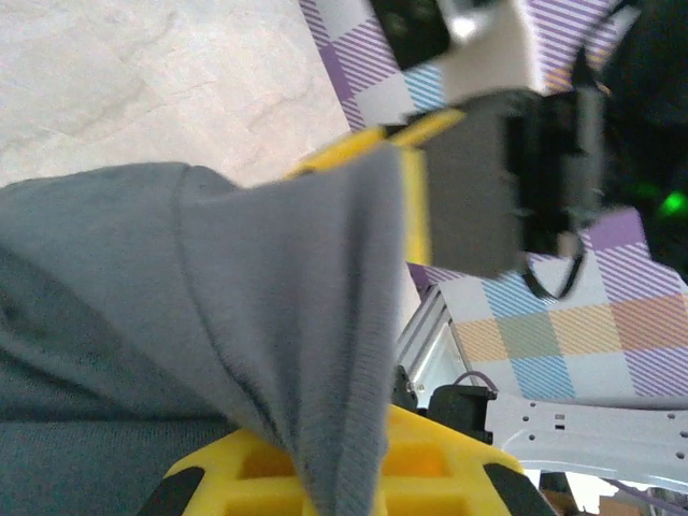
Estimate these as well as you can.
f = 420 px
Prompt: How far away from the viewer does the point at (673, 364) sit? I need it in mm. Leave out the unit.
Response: 623

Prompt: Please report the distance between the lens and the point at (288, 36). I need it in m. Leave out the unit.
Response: 0.545

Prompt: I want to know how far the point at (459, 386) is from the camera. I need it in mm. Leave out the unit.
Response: 452

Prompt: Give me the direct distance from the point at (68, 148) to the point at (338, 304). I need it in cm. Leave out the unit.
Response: 31.0

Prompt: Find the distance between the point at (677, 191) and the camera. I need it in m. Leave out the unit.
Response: 0.197

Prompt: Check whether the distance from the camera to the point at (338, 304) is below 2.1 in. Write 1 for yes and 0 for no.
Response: 0

